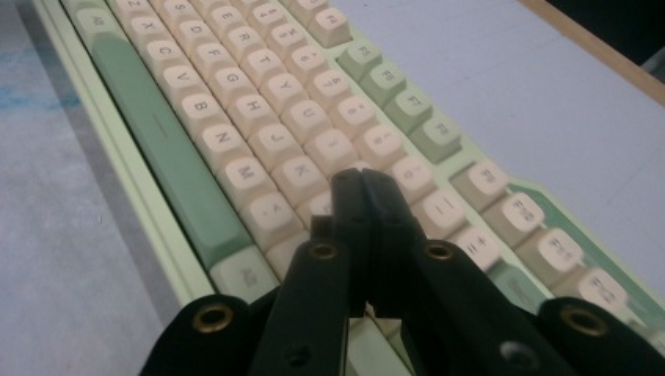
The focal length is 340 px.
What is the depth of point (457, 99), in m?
0.23
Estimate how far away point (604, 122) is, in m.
0.25
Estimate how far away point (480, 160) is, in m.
0.16
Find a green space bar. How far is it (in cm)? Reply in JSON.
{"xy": [218, 235], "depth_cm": 11.4}
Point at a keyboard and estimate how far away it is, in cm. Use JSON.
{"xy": [245, 97], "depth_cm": 14.7}
